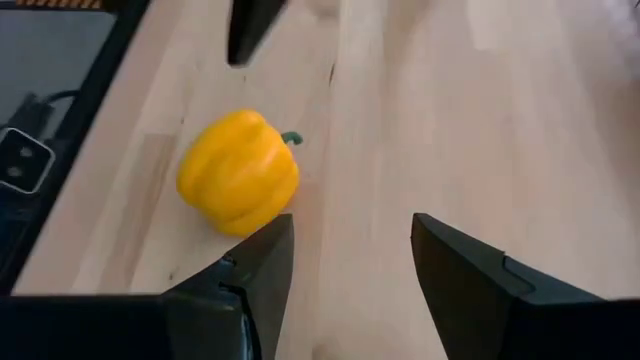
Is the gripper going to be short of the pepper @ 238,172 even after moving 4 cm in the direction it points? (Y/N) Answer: Y
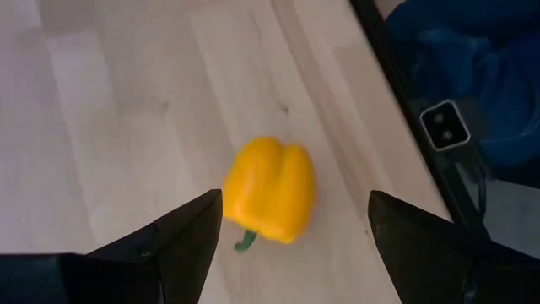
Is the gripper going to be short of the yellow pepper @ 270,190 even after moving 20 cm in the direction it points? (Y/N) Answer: N
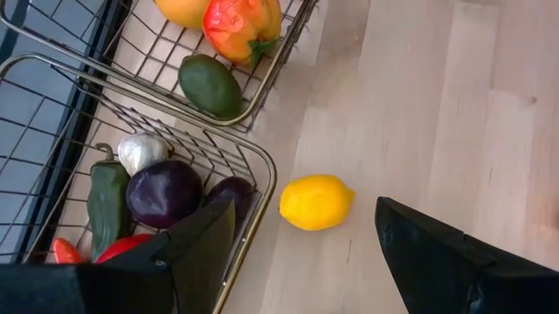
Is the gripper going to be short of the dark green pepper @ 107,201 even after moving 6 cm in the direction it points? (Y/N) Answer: Y
